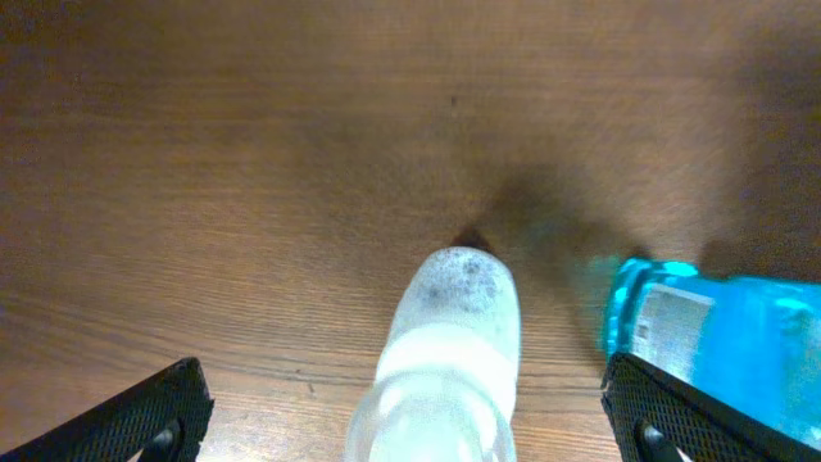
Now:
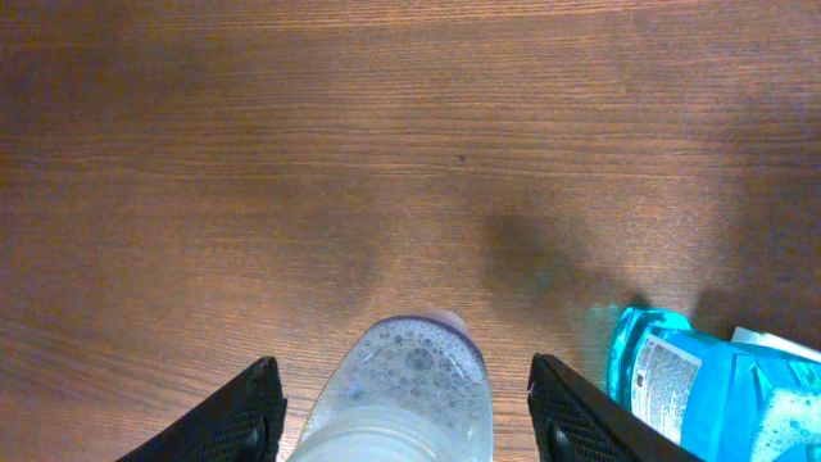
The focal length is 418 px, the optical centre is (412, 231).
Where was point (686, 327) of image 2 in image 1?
[693, 277]
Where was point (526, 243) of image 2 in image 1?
[521, 191]
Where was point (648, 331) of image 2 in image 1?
[652, 281]
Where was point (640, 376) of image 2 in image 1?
[644, 327]
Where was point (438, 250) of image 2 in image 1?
[426, 200]
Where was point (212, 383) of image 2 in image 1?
[185, 344]
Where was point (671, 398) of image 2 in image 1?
[679, 345]
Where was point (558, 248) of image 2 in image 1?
[556, 197]
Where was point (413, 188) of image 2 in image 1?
[400, 132]
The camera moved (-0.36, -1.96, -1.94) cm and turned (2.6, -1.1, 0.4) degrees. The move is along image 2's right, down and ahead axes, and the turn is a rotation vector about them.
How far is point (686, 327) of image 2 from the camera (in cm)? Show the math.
Match in image 1: (693, 277)
Lens distortion: small
Corrected for the turn = (693, 277) rotated by (-2.6, 1.1, -0.4) degrees = (707, 295)
Parallax in y = 295 − 327 = -32 px
Pixels from centre = 295 − 231 = 64 px
Depth = (focal length × move down − pixels from centre × move ahead) ÷ parallax = (418 × (-1.96) − 64 × (-1.94)) ÷ (-32) = (-819.28 − (-124.16)) ÷ (-32) = -695.12 ÷ (-32) = 21.7 cm
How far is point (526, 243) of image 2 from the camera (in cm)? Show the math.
Match in image 1: (521, 191)
Lens distortion: small
Corrected for the turn = (521, 191) rotated by (-2.6, 1.1, -0.4) degrees = (529, 209)
Parallax in y = 209 − 243 = -34 px
Pixels from centre = 209 − 231 = -22 px
Depth = (focal length × move down − pixels from centre × move ahead) ÷ parallax = (418 × (-1.96) − (-22) × (-1.94)) ÷ (-34) = (-819.28 − 42.68) ÷ (-34) = -861.96 ÷ (-34) = 25.4 cm
